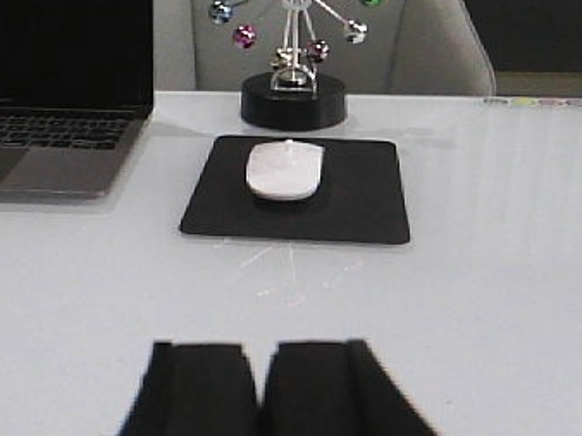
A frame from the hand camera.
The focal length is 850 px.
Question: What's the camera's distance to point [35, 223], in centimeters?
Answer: about 60.3 cm

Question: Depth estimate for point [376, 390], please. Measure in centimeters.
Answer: about 10.6 cm

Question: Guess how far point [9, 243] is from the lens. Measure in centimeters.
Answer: about 57.2 cm

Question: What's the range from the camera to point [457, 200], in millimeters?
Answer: about 660 mm

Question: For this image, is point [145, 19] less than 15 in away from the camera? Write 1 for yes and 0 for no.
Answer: 0

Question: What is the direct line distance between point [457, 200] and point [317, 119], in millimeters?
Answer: about 190 mm

